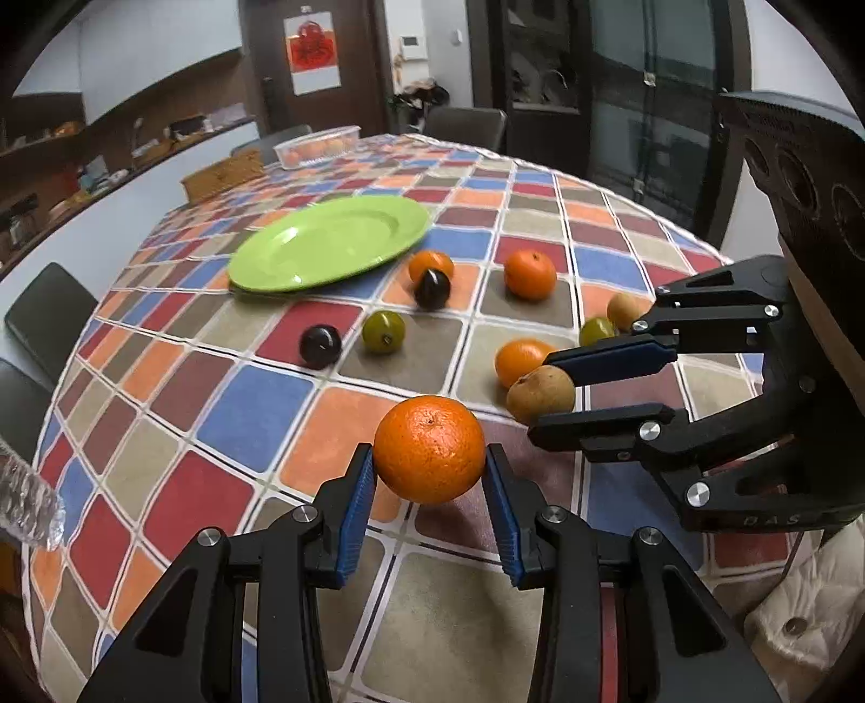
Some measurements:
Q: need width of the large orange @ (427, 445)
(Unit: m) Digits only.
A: 0.039
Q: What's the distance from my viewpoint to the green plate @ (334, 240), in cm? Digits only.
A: 33.1
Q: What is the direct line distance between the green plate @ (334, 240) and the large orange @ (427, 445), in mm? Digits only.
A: 297
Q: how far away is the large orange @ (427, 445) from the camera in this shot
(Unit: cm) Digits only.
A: 10.4
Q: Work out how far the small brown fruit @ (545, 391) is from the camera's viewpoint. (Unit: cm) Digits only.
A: 12.3
